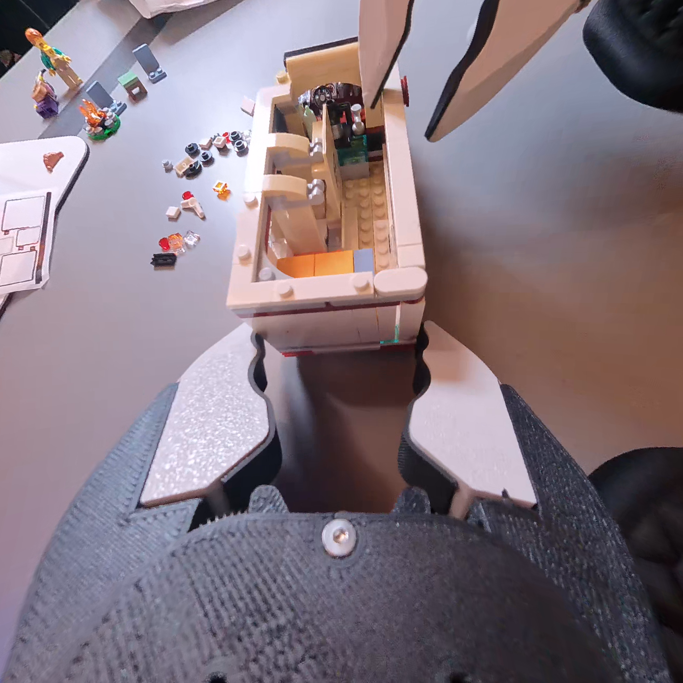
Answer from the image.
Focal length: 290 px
### Which one is farther, camera-wise: the surface at (88, 394) or the paper sheet at (26, 221)?
1) the surface at (88, 394)
2) the paper sheet at (26, 221)
2

### Could you estimate how far the surface at (194, 225) is from the camera?
1) 20.5 centimeters
2) 12.8 centimeters
3) 7.9 centimeters
1

### Hey, which is nearer the camera, the grey table at (517, 258) or the surface at (131, 175)?
1) the grey table at (517, 258)
2) the surface at (131, 175)
1

